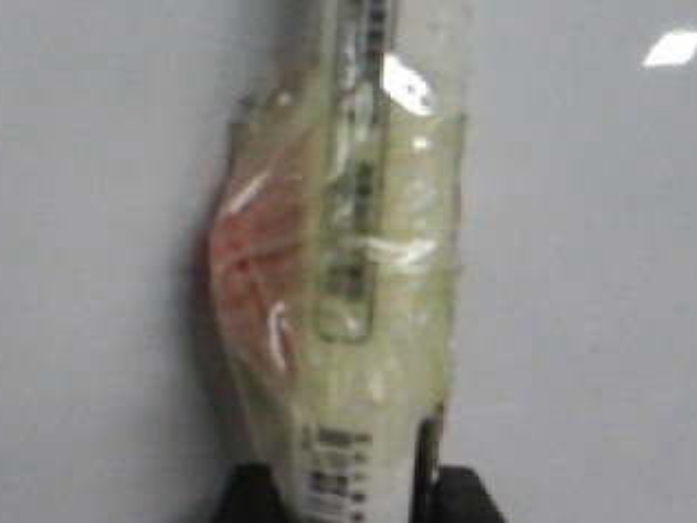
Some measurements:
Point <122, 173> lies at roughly 12.3 centimetres from the camera.
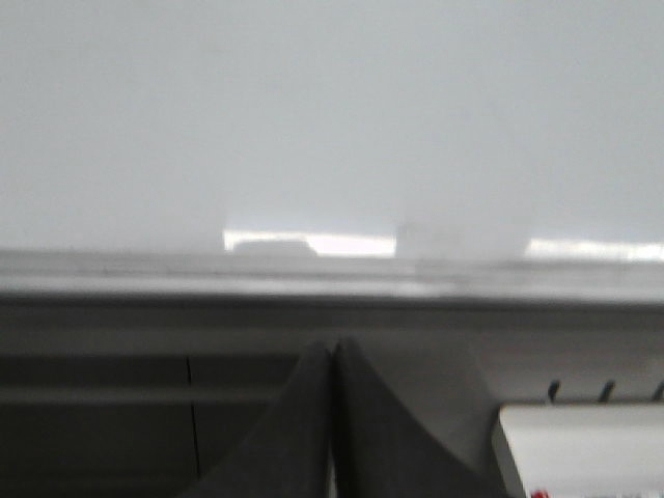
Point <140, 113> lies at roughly 23.4 centimetres from the camera.
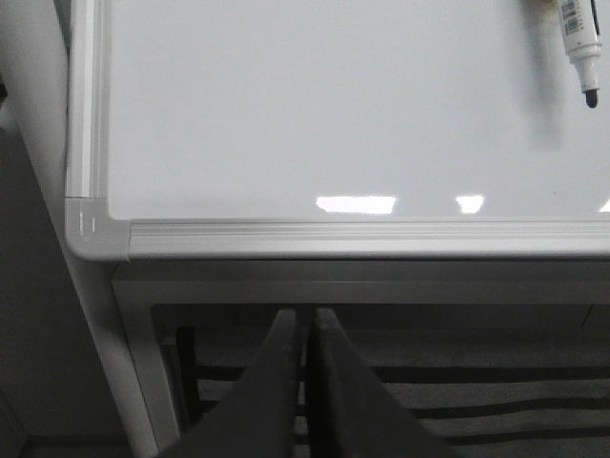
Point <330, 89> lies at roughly 23.9 centimetres from the camera.
